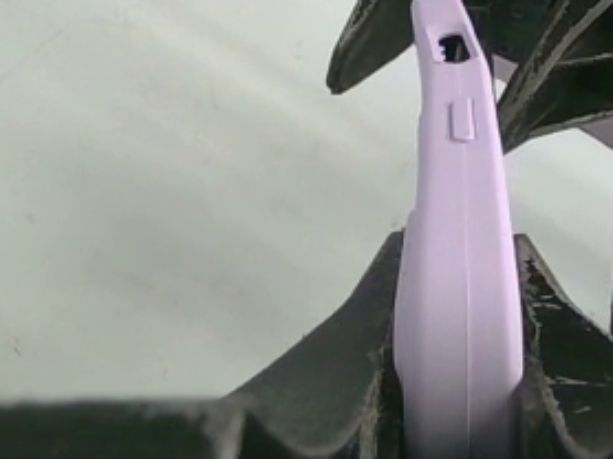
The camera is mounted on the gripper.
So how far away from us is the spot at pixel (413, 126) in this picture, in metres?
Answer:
0.641
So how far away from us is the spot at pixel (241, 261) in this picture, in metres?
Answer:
0.480
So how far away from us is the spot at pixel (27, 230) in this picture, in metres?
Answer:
0.441
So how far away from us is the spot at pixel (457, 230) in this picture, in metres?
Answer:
0.101
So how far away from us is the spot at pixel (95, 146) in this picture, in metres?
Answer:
0.498
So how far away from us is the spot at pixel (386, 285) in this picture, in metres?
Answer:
0.122
